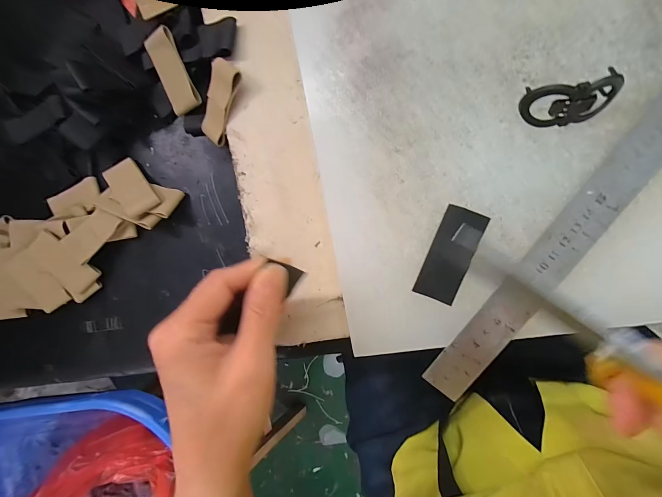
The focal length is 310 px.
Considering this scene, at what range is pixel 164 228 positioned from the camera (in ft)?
0.946

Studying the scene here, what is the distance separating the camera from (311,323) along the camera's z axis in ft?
0.783

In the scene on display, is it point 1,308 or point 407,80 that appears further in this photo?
point 1,308

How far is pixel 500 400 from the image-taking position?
1.026 feet

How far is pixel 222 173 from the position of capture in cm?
28.0

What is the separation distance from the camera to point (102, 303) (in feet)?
1.030

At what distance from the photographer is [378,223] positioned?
0.678ft

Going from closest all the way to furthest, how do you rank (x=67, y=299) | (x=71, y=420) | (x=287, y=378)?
1. (x=67, y=299)
2. (x=71, y=420)
3. (x=287, y=378)

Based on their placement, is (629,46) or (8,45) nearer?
(629,46)

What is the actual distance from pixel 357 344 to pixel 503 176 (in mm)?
142

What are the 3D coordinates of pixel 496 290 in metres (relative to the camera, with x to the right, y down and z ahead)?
(0.102, 0.026, 0.192)

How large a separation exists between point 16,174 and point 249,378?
0.376 m

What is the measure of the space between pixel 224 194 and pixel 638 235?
0.295m

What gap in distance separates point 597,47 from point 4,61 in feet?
1.737

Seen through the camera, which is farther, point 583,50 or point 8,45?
point 8,45

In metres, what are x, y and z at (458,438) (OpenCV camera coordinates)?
(0.117, 0.173, 0.282)

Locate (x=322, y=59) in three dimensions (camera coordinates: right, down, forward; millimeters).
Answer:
(-6, -129, 210)

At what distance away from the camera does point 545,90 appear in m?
0.169

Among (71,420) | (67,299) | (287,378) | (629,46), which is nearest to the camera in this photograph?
(629,46)

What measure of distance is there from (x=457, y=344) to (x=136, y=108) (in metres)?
0.327

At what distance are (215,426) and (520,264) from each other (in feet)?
0.628

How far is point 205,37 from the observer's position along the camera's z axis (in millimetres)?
247

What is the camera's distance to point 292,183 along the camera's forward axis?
9.43 inches
